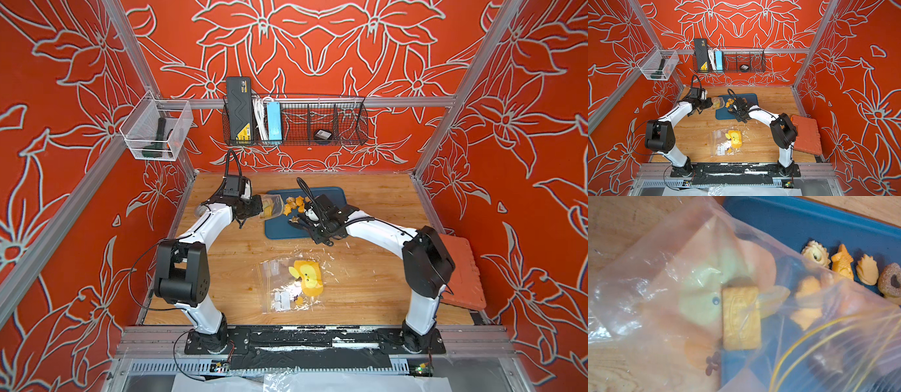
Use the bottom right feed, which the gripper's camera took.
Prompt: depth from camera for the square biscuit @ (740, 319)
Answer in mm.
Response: Maybe 204 millimetres.

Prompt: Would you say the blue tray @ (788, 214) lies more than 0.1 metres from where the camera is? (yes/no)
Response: yes

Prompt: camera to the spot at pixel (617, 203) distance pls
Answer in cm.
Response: Somewhere near 20.2 centimetres.

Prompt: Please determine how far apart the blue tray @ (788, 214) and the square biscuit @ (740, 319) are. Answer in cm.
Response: 14.2 centimetres or so.

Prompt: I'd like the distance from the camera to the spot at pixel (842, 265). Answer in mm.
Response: I'd say 255 millimetres.

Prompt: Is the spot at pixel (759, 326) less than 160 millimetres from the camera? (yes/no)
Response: no

